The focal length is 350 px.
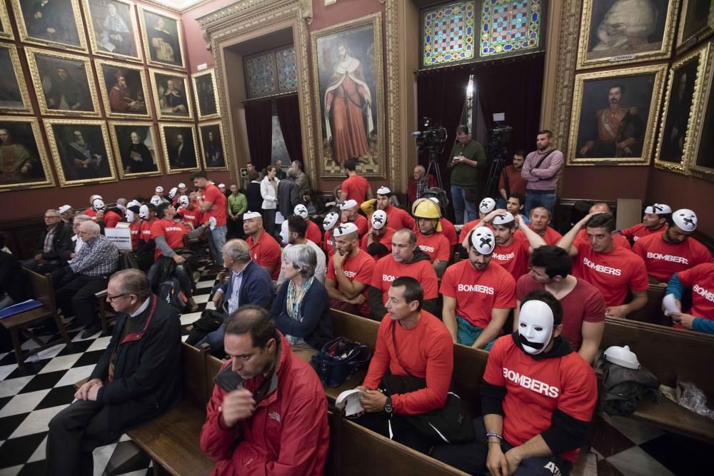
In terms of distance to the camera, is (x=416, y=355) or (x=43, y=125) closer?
(x=416, y=355)

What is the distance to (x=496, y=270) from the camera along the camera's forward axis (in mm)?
3006

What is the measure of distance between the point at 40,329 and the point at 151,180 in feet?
21.8

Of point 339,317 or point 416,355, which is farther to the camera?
point 339,317

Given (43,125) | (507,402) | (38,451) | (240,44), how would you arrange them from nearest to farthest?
(507,402) → (38,451) → (43,125) → (240,44)

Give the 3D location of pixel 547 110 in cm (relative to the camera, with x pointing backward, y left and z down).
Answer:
(-662, -365, -243)

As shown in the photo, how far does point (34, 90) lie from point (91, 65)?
1.57 m

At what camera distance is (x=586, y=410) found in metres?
1.86

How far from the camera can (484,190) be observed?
24.7ft

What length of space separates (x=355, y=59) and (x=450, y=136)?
2907mm

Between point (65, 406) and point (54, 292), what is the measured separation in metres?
1.97

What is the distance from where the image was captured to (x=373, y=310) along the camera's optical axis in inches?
137

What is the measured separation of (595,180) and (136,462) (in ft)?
26.1

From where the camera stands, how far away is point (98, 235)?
4926 mm

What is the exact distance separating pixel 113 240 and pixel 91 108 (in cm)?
606

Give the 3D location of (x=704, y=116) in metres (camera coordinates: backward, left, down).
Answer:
(-4.23, -4.24, -1.48)

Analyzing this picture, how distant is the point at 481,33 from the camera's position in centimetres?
735

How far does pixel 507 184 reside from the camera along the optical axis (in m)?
6.50

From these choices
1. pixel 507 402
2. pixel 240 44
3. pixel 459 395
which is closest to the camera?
pixel 507 402

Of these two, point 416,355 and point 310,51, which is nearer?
point 416,355

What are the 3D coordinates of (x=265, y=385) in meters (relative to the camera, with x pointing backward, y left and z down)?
(-1.76, 0.47, 0.75)

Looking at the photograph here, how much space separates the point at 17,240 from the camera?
27.0 feet

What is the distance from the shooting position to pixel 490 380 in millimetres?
2176
